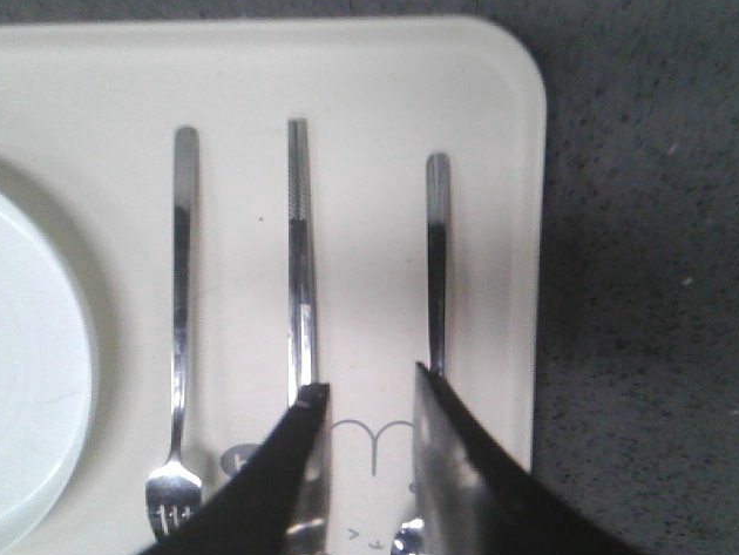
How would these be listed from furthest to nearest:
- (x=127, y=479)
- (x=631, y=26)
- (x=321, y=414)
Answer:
(x=127, y=479)
(x=631, y=26)
(x=321, y=414)

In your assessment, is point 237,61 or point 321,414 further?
point 237,61

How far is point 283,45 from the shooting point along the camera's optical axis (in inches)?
9.24

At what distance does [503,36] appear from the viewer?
22.0 centimetres

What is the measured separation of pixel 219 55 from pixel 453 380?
16.5 centimetres

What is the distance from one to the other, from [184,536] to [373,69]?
20.5cm

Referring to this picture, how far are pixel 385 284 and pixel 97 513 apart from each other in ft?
0.524

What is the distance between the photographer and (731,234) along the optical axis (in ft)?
0.753

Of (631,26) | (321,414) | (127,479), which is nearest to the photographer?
(321,414)

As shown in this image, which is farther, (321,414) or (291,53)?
(291,53)

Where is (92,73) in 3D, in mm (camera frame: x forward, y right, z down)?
(243, -117, -86)

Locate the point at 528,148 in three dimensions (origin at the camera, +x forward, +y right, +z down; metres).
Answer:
(0.228, 0.063, -0.051)

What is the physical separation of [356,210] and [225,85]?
7.5 cm

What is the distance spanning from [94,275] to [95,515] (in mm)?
104

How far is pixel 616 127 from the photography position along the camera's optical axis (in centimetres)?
23.1

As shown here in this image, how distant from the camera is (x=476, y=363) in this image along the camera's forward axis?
239mm

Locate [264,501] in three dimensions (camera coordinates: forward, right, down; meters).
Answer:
(0.074, -0.013, 0.028)

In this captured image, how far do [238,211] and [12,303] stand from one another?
0.347ft

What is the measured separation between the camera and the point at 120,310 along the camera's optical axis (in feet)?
0.819

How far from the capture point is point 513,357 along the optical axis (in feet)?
0.771

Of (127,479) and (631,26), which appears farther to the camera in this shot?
(127,479)

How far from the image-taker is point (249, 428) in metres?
0.248

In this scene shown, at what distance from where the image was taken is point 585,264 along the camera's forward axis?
23.5 centimetres
